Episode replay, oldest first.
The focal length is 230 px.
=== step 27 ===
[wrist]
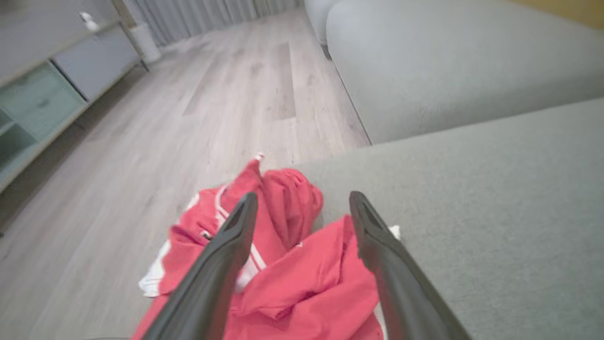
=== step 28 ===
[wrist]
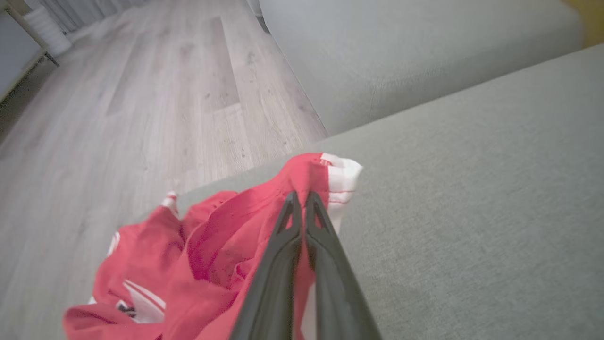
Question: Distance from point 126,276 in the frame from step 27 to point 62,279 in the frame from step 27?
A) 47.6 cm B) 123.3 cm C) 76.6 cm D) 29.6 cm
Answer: D

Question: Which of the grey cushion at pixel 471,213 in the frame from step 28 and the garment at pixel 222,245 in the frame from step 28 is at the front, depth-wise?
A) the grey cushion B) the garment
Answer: B

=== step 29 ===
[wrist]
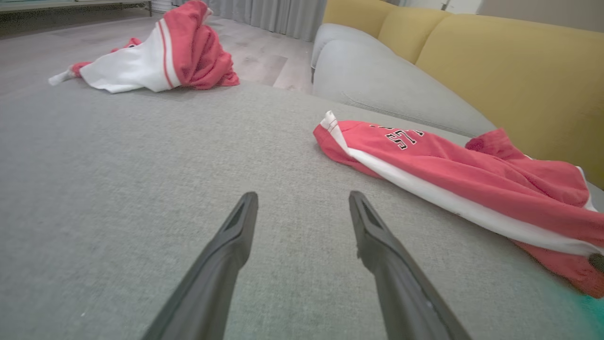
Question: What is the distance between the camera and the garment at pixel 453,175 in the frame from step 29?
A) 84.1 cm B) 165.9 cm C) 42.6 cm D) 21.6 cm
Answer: D

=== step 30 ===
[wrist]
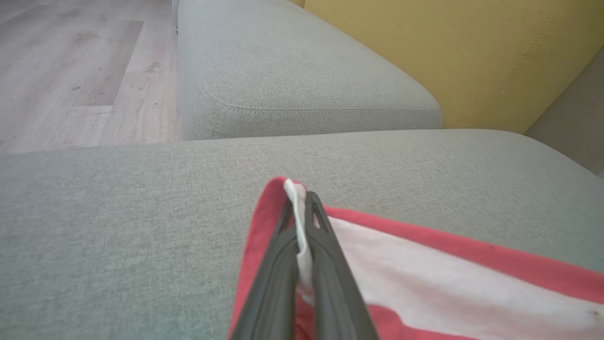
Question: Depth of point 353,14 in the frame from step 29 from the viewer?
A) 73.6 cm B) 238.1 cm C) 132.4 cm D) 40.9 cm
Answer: B

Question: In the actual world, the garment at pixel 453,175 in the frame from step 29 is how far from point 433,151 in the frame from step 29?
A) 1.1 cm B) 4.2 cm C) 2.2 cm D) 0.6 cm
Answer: B

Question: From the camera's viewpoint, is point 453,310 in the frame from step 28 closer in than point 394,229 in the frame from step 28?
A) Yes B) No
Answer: A

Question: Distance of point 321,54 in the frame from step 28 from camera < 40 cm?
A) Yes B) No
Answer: B

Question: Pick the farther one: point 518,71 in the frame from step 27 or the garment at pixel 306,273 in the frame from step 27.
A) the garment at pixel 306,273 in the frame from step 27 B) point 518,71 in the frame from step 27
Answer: B

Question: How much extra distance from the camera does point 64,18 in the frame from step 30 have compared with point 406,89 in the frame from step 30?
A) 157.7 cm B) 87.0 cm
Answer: B

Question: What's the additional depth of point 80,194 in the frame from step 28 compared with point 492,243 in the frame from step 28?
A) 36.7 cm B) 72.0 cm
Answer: B

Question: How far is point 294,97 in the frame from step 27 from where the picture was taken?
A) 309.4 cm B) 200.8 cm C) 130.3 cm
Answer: C

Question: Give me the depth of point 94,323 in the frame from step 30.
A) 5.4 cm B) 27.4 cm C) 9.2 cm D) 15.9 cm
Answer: C

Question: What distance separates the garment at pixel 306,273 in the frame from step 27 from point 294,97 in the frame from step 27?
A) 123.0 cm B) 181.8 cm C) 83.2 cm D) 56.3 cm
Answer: A

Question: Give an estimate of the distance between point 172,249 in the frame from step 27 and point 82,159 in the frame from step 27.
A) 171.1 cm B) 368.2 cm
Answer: A

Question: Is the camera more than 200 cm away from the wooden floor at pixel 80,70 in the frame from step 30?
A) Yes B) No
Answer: B

